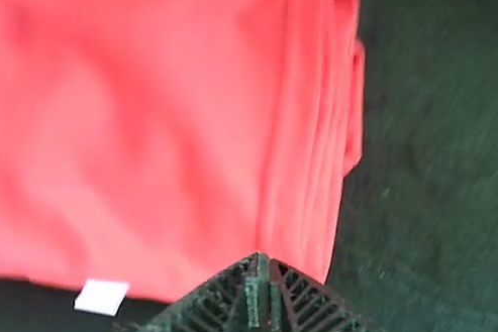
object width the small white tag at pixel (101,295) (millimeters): 21
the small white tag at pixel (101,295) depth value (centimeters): 21
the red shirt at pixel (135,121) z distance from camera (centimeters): 22
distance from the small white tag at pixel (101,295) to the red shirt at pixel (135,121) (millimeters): 82
